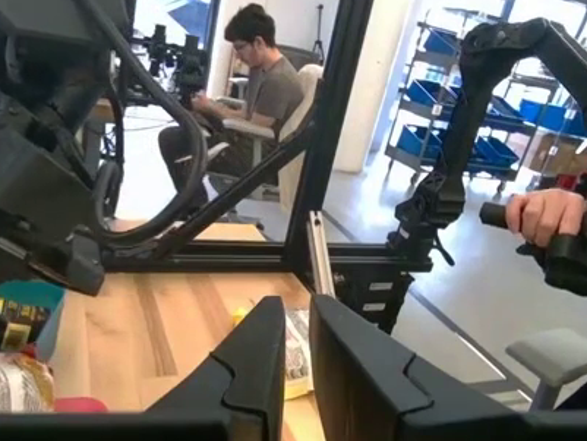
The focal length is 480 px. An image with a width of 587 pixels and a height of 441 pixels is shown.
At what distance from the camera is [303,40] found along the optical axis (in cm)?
422.9

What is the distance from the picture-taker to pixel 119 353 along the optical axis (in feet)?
1.614

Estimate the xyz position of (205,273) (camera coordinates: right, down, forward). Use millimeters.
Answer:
(-133, 79, 704)

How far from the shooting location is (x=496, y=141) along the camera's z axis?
5.004 m

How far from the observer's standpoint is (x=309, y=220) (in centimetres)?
73.2

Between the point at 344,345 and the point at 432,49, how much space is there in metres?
4.913

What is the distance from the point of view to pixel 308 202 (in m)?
0.724

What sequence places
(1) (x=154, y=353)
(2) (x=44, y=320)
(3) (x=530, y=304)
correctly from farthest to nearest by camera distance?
(3) (x=530, y=304) > (1) (x=154, y=353) > (2) (x=44, y=320)

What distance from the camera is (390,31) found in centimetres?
434.2

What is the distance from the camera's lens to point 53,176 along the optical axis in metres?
0.227

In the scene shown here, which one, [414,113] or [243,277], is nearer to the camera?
[243,277]

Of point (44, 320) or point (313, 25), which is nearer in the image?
point (44, 320)

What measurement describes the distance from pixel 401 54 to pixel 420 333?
295.7 centimetres

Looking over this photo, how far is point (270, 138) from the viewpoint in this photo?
7.414ft

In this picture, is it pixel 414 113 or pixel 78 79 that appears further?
pixel 414 113

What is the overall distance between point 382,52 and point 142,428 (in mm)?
4678

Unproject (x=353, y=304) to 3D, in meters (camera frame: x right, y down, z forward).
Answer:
(0.103, 0.146, 0.837)

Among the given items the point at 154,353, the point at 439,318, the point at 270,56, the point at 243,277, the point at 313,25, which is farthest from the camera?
the point at 313,25

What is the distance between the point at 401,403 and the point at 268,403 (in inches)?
0.67

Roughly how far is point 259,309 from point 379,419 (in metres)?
0.037

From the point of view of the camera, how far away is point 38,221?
0.233 m

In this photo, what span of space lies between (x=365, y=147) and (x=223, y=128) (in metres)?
2.617

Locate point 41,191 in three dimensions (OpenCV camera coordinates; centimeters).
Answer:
(-12.5, -1.5, 22.7)
